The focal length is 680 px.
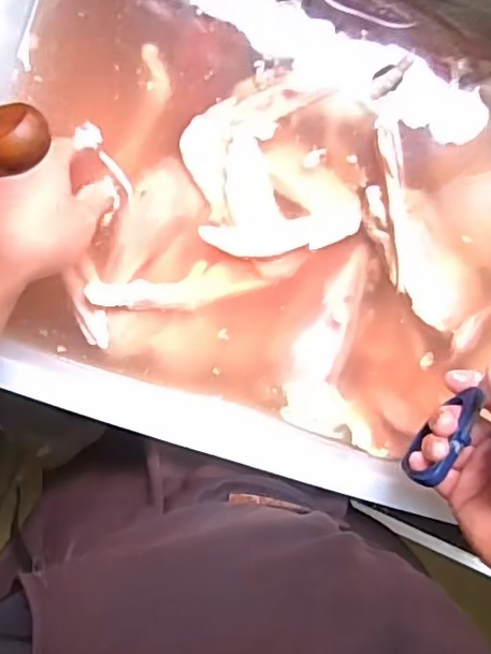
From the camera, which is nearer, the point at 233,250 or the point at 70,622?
the point at 70,622

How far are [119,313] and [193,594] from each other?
282 mm

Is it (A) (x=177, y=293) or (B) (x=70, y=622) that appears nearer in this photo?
(B) (x=70, y=622)

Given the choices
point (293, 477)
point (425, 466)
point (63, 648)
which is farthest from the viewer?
point (293, 477)

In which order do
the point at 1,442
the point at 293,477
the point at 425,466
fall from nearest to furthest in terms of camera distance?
the point at 425,466
the point at 293,477
the point at 1,442

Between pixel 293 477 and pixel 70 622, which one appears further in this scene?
pixel 293 477

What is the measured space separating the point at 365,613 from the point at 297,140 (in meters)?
0.344

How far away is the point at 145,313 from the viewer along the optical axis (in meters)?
0.511

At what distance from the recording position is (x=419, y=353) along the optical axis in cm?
52.9

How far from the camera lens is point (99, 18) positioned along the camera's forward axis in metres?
0.491

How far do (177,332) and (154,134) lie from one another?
14.7 cm

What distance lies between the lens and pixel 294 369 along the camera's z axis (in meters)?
0.530

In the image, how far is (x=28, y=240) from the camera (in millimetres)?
424

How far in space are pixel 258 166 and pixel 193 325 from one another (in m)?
0.128

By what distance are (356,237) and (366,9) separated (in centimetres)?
15.8

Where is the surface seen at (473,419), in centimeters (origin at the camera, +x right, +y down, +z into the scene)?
(14.6, 6.1, 43.0)

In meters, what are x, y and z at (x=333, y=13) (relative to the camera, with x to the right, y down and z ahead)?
(0.062, -0.217, 0.492)

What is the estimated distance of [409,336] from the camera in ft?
1.738

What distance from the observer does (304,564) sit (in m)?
0.310

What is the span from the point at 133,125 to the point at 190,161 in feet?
0.162

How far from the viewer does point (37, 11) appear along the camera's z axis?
19.01 inches

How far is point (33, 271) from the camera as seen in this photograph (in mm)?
431

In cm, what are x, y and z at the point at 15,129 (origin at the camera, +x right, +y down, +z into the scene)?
(-10.0, -8.4, 30.1)
